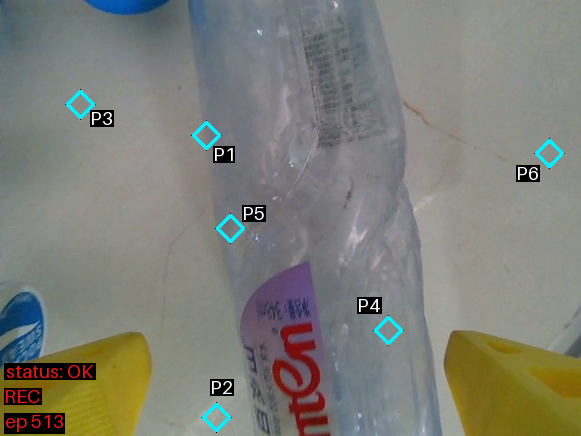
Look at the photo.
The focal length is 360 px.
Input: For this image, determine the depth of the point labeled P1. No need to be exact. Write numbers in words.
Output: Twelve centimetres.
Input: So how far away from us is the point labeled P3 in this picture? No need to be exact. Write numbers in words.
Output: Twelve centimetres.
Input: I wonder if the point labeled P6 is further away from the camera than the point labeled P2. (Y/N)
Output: Y.
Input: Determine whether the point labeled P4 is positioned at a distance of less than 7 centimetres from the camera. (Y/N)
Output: N.
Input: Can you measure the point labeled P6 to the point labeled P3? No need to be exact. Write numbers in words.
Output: Eighteen centimetres.
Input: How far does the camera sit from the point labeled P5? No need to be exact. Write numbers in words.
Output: Thirteen centimetres.
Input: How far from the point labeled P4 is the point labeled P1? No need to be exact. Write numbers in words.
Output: Ten centimetres.
